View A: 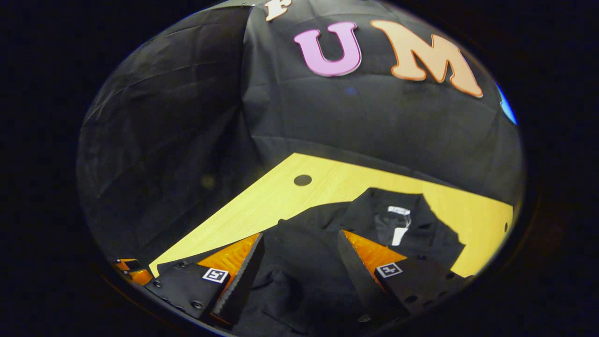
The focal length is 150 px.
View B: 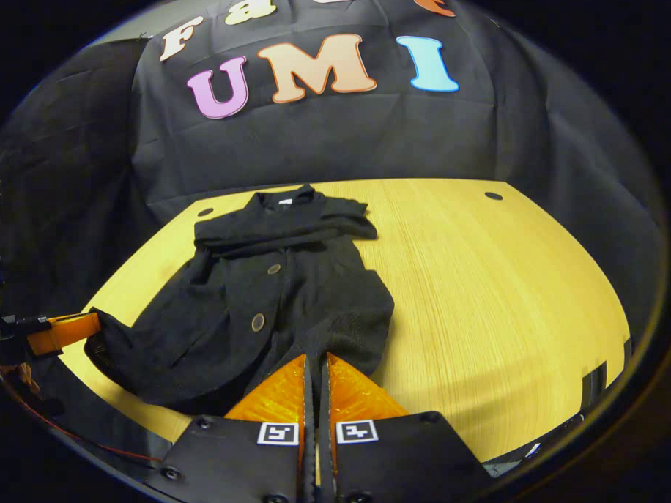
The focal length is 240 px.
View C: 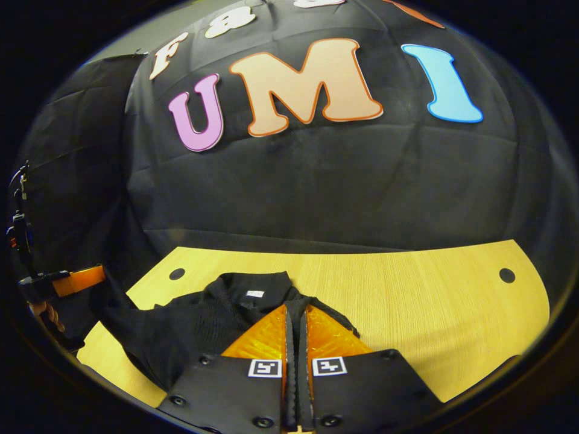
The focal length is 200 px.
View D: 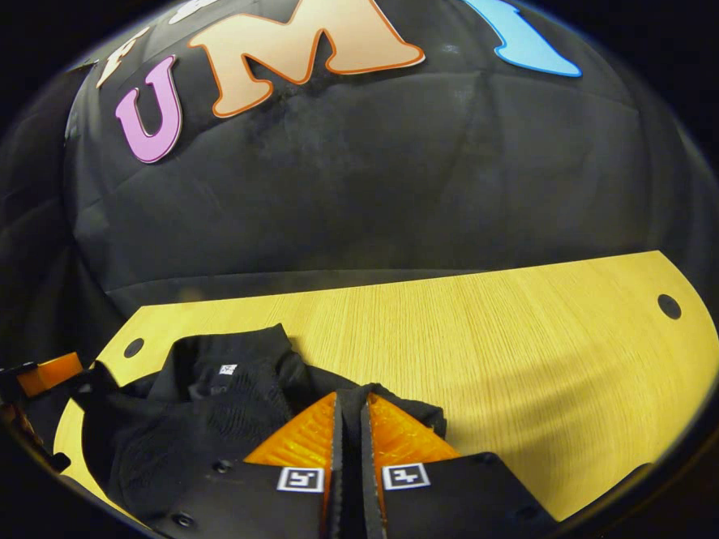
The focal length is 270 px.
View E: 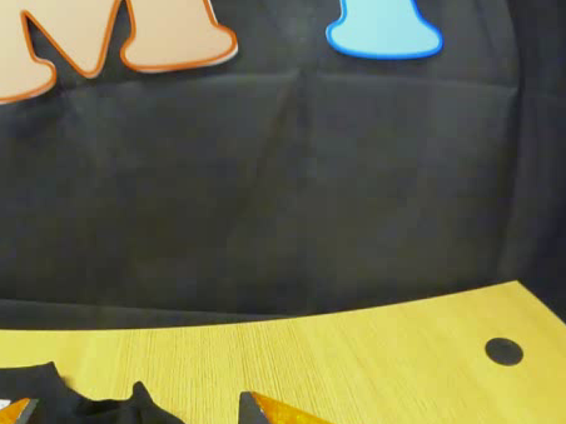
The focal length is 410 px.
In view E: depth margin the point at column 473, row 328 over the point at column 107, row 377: 4.1 in
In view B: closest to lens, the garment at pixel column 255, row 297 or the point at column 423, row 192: The garment at pixel column 255, row 297
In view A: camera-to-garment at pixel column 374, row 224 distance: 9.9 in
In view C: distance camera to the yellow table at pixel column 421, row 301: 9.9 in
